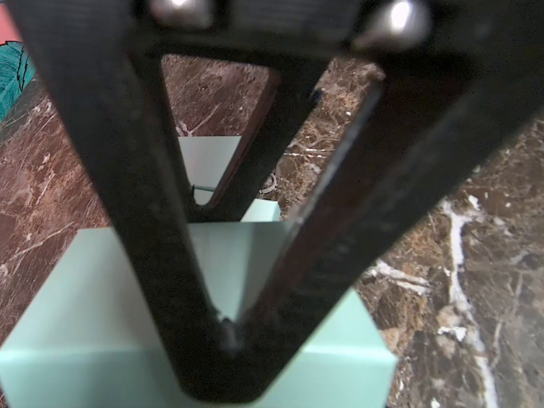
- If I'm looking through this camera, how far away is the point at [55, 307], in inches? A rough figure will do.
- 3 in
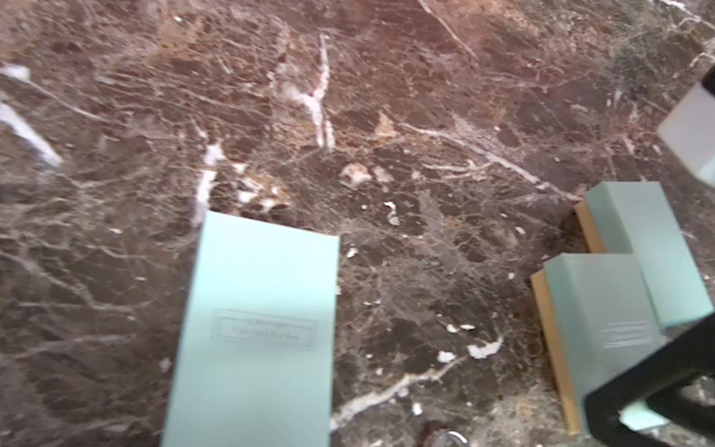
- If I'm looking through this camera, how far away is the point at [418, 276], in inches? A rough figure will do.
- 9 in
